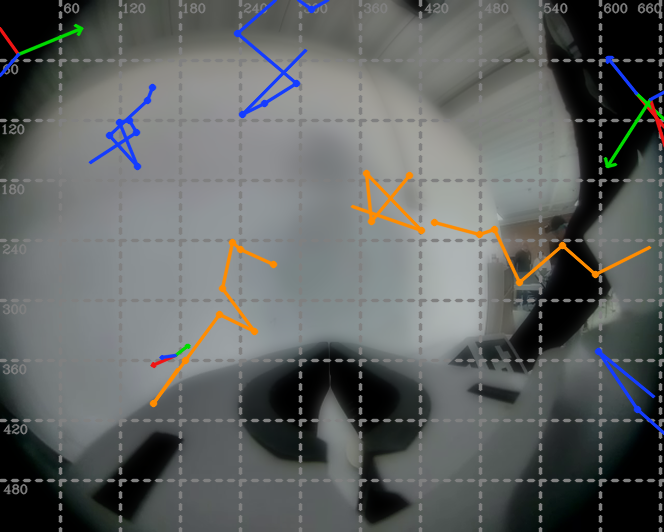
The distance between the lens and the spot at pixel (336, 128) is 42 cm.
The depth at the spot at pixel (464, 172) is 85 cm.
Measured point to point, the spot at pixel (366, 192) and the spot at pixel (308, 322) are 39 cm apart.
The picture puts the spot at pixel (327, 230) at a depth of 38 cm.
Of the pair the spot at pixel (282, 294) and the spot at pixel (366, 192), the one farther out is the spot at pixel (366, 192).
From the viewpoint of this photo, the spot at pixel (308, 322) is 35 cm away.
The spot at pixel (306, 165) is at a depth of 37 cm.
